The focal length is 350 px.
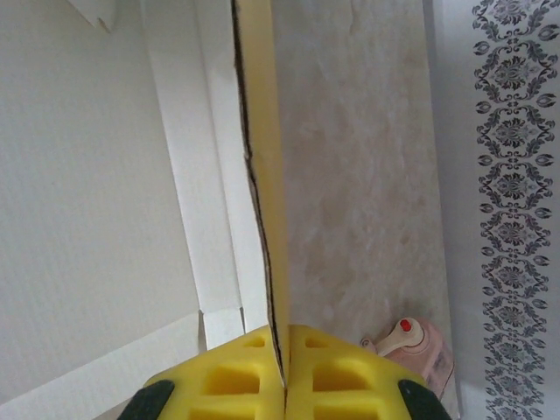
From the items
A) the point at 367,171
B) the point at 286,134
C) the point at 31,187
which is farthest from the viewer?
the point at 367,171

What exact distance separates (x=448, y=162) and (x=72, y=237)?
397 mm

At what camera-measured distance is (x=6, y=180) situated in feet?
0.512

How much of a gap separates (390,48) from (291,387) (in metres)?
0.336

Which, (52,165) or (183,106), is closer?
(52,165)

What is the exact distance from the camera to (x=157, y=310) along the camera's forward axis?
21.0 centimetres

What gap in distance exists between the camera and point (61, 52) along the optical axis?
6.42 inches

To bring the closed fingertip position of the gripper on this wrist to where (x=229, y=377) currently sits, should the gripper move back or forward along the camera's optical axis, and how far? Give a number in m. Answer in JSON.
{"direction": "back", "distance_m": 0.021}

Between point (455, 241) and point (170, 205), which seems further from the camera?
point (455, 241)

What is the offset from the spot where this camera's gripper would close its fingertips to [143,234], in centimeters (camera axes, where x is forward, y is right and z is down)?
(10.5, -7.9, -2.4)

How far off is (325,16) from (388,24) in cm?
8.3

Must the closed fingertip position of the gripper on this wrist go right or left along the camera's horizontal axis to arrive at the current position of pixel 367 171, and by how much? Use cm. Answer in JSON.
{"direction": "right", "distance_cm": 8.2}

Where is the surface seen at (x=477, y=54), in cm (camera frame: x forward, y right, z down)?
(35.4, 20.5, -16.5)

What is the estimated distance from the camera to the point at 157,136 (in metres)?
0.196

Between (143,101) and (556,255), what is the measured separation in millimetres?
435

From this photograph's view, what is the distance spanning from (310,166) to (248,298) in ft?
0.370

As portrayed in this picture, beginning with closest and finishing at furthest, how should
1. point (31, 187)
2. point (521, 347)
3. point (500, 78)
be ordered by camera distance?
point (31, 187) → point (500, 78) → point (521, 347)

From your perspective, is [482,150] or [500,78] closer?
[500,78]

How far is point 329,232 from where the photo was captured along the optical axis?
299mm

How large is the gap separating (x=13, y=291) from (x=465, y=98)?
0.429 metres

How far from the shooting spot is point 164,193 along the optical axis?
0.204 metres

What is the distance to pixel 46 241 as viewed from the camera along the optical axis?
16.9 cm

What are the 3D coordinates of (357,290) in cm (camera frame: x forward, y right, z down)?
(33.6, 7.5, 7.5)

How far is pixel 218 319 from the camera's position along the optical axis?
233 mm

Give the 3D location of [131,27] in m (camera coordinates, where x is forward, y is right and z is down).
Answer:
(0.181, -0.079, -0.099)

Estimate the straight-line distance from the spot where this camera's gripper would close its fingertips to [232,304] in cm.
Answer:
15.1

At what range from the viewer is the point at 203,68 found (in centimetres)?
20.2
